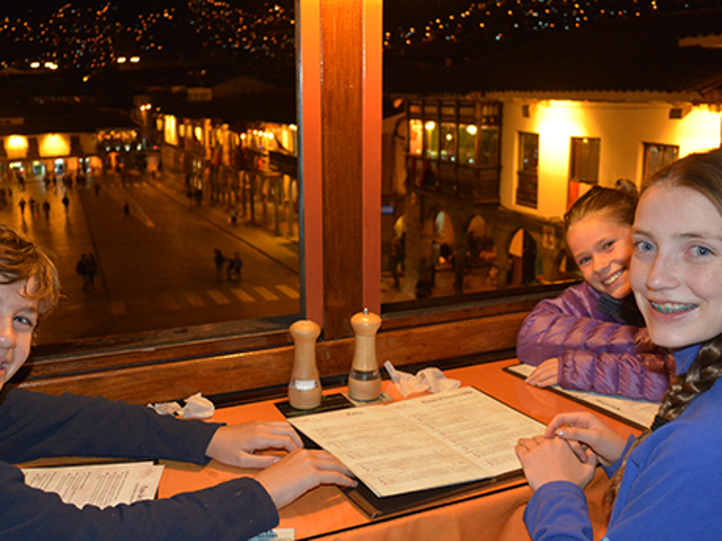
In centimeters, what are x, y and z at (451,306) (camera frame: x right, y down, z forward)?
(28, 11, 216)

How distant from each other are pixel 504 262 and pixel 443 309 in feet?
66.8

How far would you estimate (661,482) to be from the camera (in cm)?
81

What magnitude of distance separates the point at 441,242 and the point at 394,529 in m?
28.3

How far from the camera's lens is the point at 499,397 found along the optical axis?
172cm

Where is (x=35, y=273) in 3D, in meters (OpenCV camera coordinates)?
(-0.55, 0.01, 1.13)

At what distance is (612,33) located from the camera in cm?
1554

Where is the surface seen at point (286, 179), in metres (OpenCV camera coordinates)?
(-3.83, -4.66, 34.75)

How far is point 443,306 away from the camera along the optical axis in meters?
2.16

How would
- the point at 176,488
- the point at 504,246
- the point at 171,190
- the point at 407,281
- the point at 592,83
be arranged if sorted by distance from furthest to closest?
the point at 171,190 > the point at 407,281 > the point at 504,246 > the point at 592,83 > the point at 176,488

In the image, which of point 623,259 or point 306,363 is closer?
point 306,363

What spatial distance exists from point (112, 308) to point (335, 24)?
111 feet

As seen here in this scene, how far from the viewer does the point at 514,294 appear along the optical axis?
7.61 ft

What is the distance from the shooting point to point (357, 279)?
76.9 inches

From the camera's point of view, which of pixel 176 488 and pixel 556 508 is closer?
pixel 556 508

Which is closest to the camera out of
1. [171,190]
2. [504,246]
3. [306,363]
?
[306,363]

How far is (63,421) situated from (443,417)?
0.81 metres

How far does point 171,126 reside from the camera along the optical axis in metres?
28.0

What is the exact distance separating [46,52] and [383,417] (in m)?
17.3

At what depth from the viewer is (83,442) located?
135 centimetres

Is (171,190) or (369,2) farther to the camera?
(171,190)

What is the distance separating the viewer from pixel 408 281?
97.8ft

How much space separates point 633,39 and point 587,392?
13.6 meters
